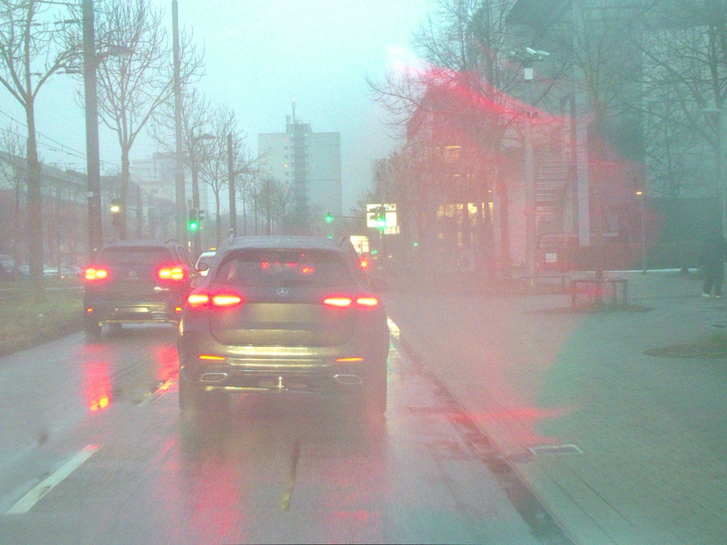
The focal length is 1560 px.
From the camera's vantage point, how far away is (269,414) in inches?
506

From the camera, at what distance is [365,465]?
12.8 meters

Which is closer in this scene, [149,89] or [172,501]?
[172,501]

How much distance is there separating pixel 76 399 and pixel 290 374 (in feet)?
5.82

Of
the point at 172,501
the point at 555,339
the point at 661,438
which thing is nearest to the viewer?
the point at 661,438

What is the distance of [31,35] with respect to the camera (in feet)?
109

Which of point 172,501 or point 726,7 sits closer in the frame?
point 172,501

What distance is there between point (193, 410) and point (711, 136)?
39.3 m

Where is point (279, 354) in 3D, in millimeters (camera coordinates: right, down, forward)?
(-699, 673, 12887)

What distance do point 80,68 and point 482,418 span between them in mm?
22719

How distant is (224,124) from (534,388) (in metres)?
4.97

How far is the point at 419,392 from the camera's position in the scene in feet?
42.3

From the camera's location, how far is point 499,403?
1480cm

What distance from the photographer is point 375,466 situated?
12.8 metres

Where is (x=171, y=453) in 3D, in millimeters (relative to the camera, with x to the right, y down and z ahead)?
(-1581, 1476, 12779)

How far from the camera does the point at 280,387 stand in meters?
12.8

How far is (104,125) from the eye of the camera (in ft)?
125

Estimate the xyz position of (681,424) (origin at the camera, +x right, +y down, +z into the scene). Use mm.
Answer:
(2582, 1225, 12689)

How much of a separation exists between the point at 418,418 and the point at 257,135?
8.82 ft

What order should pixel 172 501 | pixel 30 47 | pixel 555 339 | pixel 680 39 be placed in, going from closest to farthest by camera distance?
pixel 172 501, pixel 680 39, pixel 555 339, pixel 30 47

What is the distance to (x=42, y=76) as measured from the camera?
32666mm

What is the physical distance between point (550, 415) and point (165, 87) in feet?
109

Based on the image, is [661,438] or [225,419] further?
[225,419]
